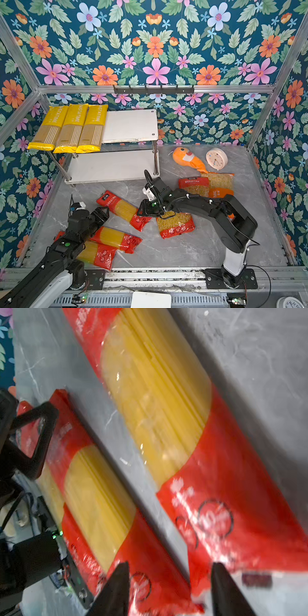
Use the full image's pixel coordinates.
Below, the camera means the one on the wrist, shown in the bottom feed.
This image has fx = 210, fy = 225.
sideways + vertical offset from gripper axis to the long red spaghetti pack at (162, 398)
a: left 0.2 centimeters, then up 5.4 centimeters b: left 0.2 centimeters, then down 5.4 centimeters

a

The long red spaghetti pack at (162, 398) — depth?
a: 13.5 centimeters b: 8.6 centimeters

a

